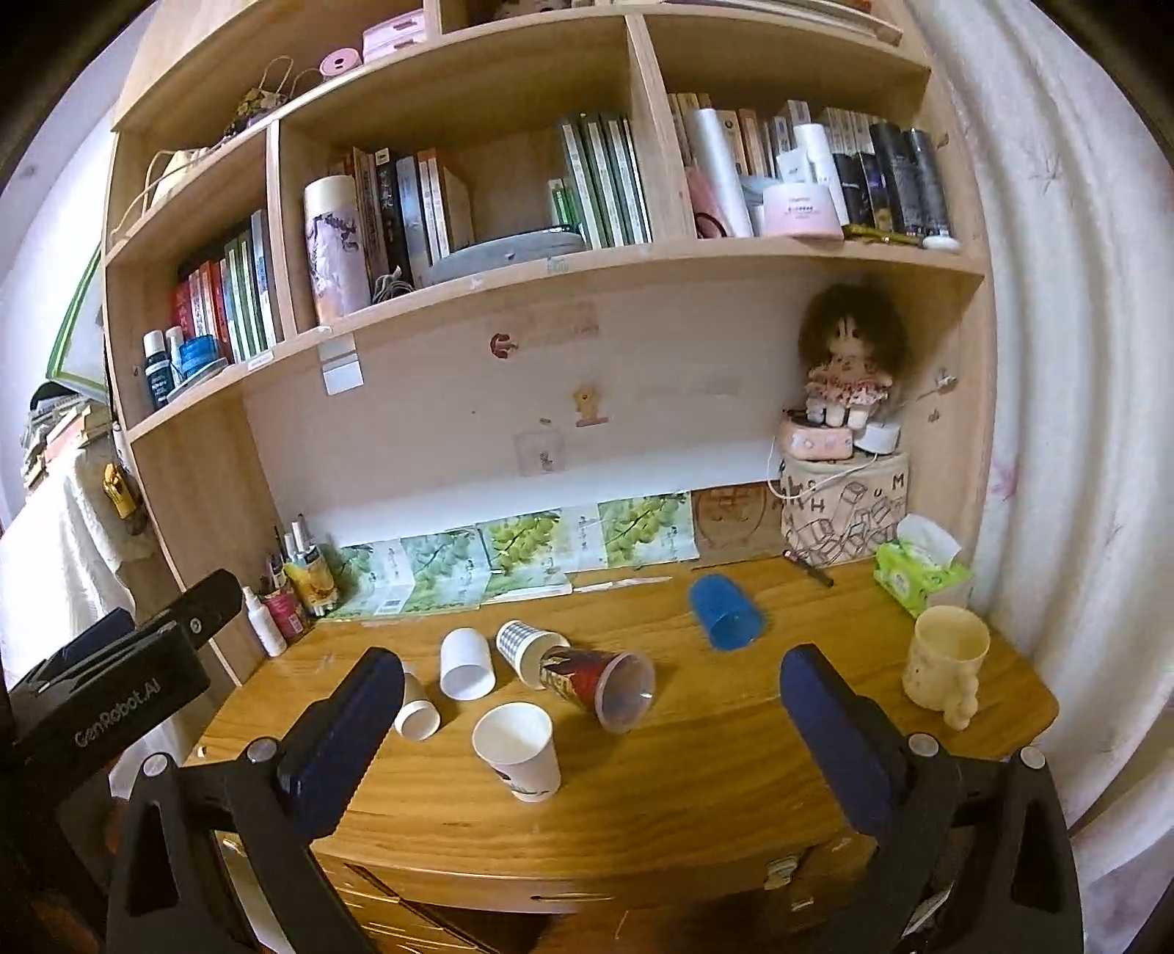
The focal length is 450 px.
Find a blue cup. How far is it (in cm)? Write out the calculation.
Pixel: (727, 613)
Edges: (700, 625), (750, 597)
Span in the image = √((750 − 700)² + (625 − 597)²) = 57 px
Real span ≈ 7.0 cm
Distance from the camera = focal length × real span / span in the image = 450 × 7.0 / 57 = 55.3 cm
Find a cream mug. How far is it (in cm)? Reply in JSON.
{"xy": [946, 665], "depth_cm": 32.0}
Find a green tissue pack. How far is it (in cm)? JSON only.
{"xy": [918, 569], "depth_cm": 47.4}
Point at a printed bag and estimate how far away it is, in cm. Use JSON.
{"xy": [844, 514], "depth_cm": 60.2}
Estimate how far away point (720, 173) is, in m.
0.339
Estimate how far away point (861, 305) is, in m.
0.539
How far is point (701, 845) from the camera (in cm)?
30.1
